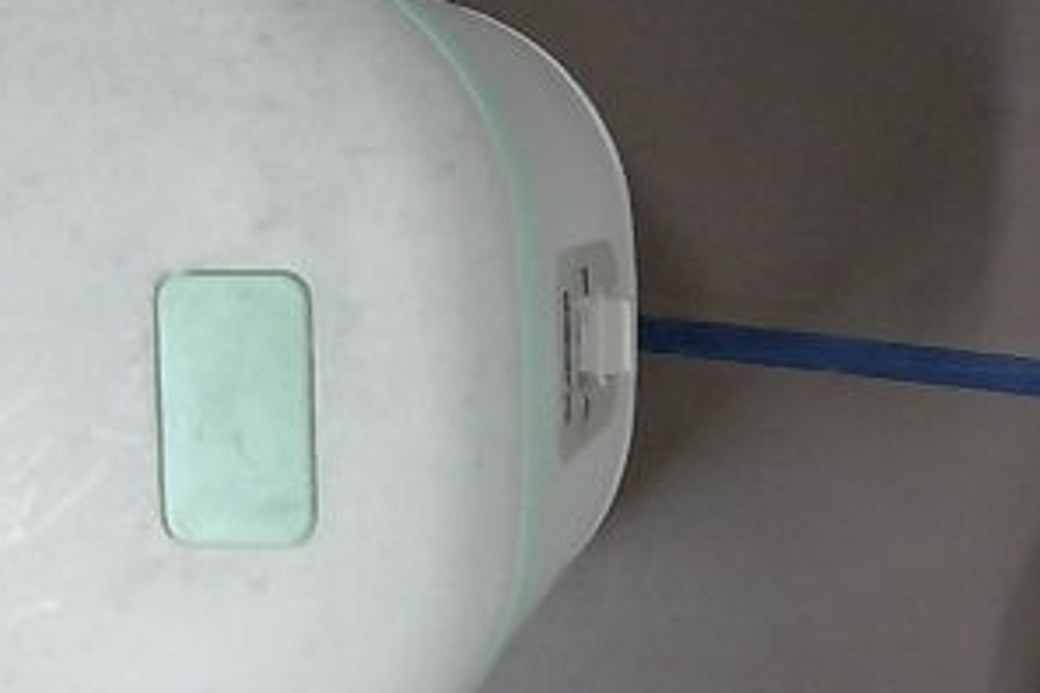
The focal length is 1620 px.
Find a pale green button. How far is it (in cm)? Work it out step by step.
Location: (232, 327)
Edges: (236, 274), (236, 544)
Apparent size = 544 - 274 = 270 px
Physical size ~ 4.4 cm
Distance = focal length * physical size / apparent size = 1620 * 4.4 / 270 = 26.4 cm
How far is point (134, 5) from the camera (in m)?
0.264
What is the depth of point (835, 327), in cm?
44.0
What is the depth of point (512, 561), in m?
0.288
